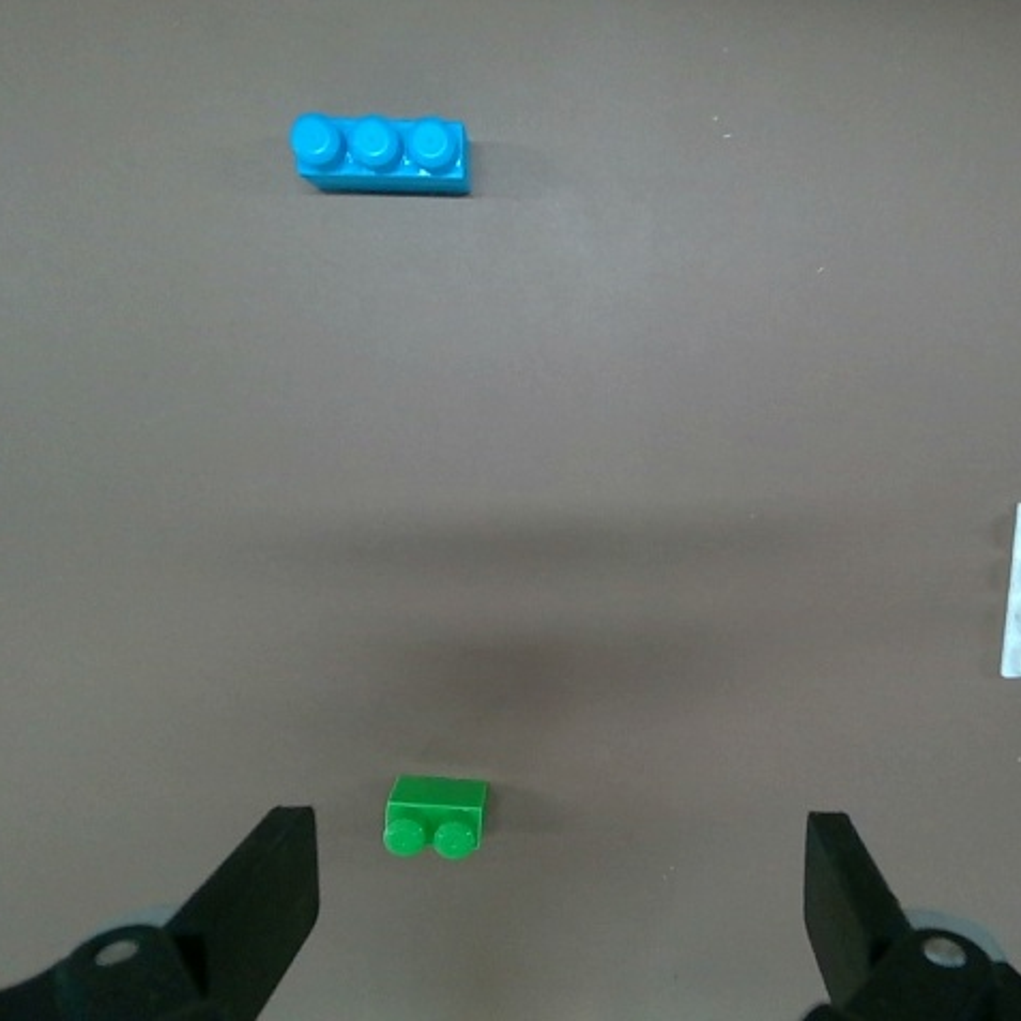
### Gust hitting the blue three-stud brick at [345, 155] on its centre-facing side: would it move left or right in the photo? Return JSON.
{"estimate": "left"}

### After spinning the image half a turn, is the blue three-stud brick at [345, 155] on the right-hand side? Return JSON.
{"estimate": "yes"}

